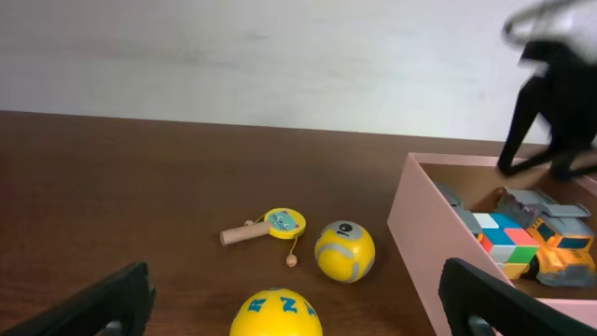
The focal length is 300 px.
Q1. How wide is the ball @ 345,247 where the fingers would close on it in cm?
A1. 5.3 cm

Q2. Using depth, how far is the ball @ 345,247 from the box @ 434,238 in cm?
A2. 8.0 cm

